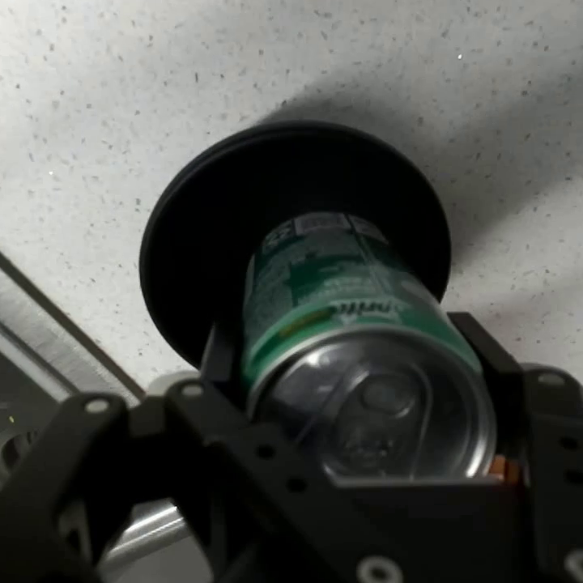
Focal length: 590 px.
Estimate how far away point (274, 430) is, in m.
0.102
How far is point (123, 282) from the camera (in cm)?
30.7
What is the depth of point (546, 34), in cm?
24.2
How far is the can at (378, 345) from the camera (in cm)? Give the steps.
Actual size: about 5.0 cm
Edges: (243, 345), (468, 345)
Size in pixels = 468 - 243 = 225 px
Distance = focal length * actual size / size in pixels = 590 * 5.0 / 225 = 13.1 cm
